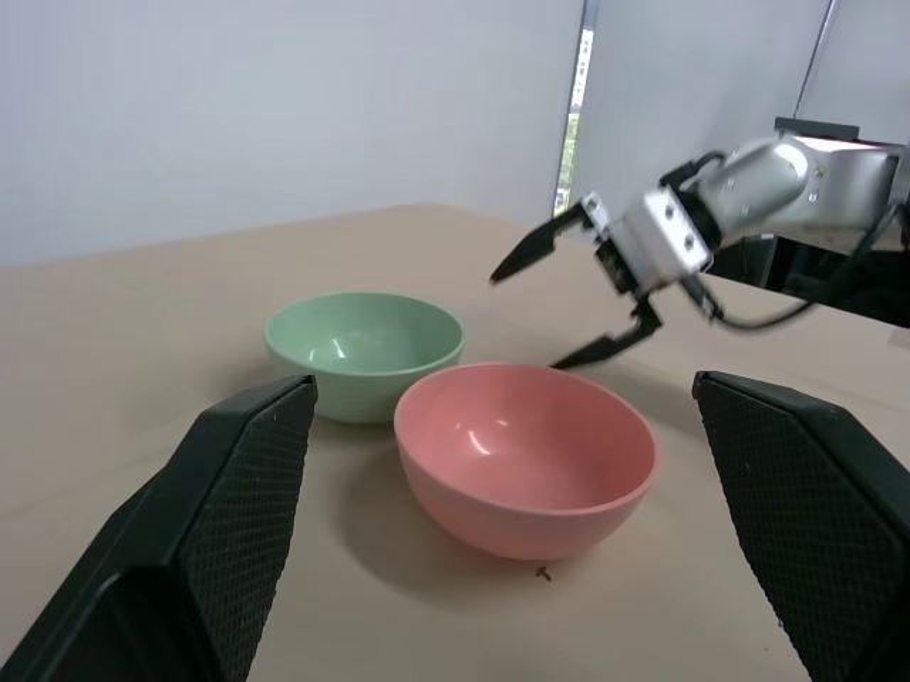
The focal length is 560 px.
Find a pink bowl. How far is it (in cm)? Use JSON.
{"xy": [526, 458], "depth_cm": 33.0}
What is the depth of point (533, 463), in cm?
32.6
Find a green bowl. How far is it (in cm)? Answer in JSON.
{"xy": [367, 344], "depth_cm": 42.8}
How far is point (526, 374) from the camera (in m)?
0.33
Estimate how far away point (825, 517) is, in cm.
6.9
